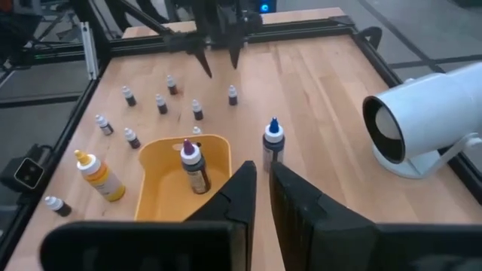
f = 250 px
From where the picture was taken, the larger purple-tipped bottle near (191,155) is about 34.8 cm away.
The distance of the larger purple-tipped bottle near (191,155) from the blue-topped bottle near (273,136) is about 12.3 cm.
The vector from the white cap near (196,105) to the yellow-capped bottle near (98,174) has a length of 22.9 cm.
Of the blue-topped bottle near (273,136) and the white cap near (196,105), the camera is farther from the white cap.
A grasp on the larger purple-tipped bottle near (191,155) requires a jaw opening of about 3.1 cm.
